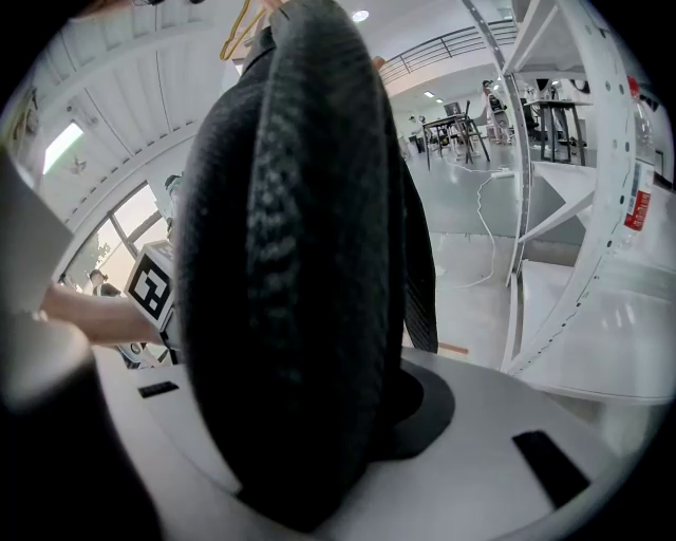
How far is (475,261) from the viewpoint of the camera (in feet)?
2.491

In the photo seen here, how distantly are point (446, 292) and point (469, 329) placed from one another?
26.8 cm

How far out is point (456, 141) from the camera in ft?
7.043

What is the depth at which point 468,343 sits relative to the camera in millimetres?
572

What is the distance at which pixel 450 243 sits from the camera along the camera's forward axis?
840 mm

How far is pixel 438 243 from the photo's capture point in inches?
35.45

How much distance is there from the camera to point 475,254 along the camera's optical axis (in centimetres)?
74.4

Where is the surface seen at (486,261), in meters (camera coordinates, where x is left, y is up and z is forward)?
(-0.836, 0.017, 0.708)

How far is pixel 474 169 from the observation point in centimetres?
142.9

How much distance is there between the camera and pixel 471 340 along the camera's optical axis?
22.58 inches

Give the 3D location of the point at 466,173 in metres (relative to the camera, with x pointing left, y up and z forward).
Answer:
(-1.502, 1.065, 1.417)

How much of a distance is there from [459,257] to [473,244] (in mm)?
121

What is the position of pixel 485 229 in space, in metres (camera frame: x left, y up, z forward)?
(-0.816, 0.193, 0.688)

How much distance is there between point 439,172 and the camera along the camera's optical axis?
1780mm
